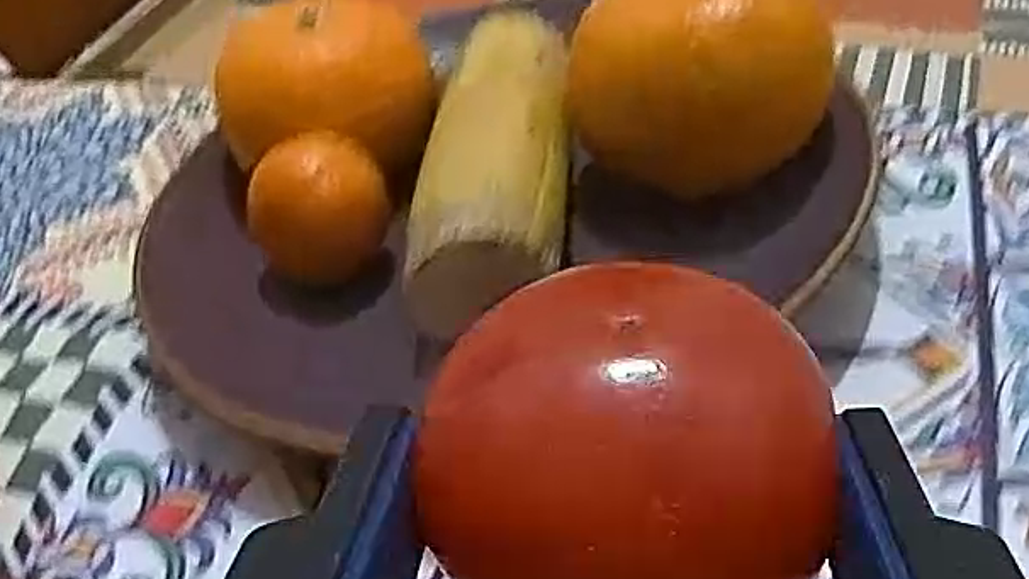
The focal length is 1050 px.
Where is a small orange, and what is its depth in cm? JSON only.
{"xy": [320, 201], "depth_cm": 24.4}
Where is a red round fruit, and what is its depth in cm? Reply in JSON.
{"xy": [622, 469], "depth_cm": 9.6}
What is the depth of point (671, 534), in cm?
9.5
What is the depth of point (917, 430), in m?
0.212
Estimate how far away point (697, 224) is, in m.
0.258
